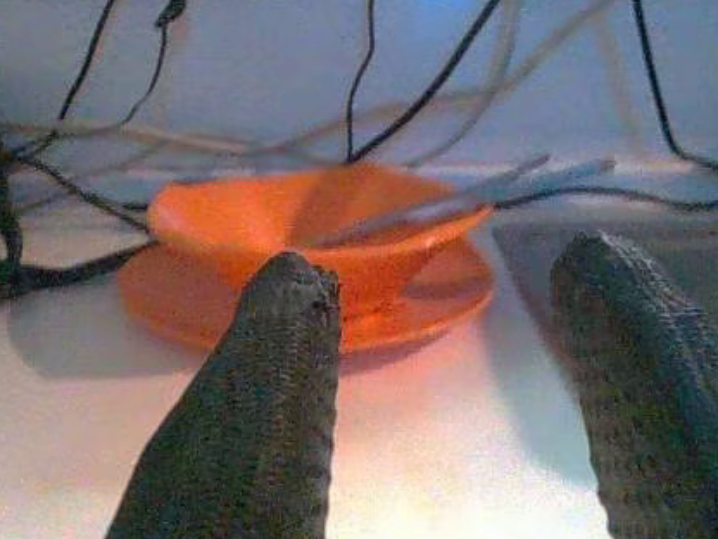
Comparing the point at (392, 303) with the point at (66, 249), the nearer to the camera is the point at (392, 303).
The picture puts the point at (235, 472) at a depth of 6 centimeters.
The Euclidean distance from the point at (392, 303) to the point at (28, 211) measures 36 centimeters.
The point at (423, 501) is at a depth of 27 centimeters.
